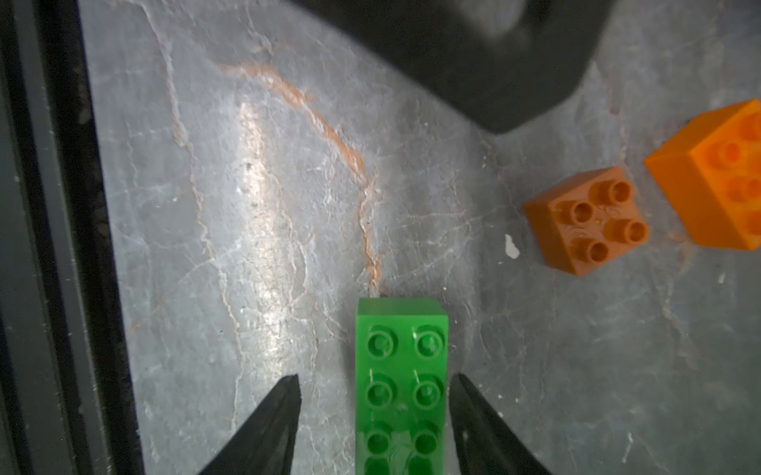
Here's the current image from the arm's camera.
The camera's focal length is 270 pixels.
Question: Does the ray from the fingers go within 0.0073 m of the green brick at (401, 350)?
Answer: No.

